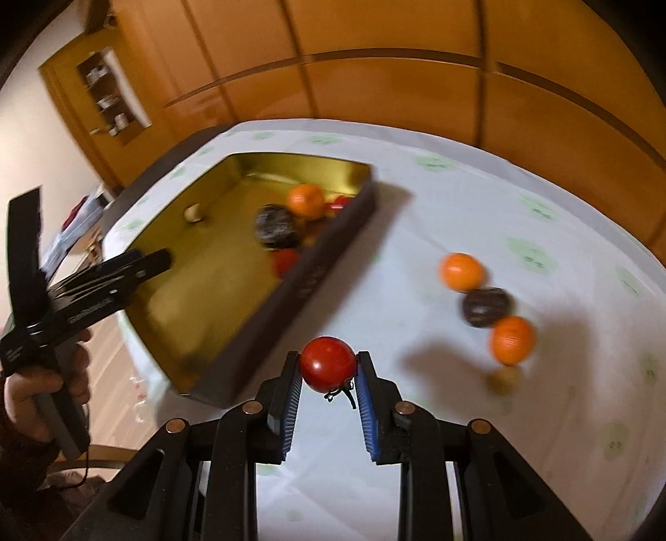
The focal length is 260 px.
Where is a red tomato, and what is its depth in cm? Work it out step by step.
Position in the image: (327, 359)
Endpoints: (307, 383), (347, 344)
Size in the image = sqrt((347 - 307)^2 + (383 - 344)^2) = 56 px
True size ≈ 2.5 cm
Distance = focal length * true size / size in the image = 260 * 2.5 / 56 = 11.6 cm
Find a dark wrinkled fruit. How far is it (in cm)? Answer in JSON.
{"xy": [486, 305], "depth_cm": 16.9}
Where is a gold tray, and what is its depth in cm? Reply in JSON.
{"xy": [190, 314], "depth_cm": 25.8}
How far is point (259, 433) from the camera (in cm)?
6.9
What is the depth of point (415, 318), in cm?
20.7
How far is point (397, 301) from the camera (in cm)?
21.9
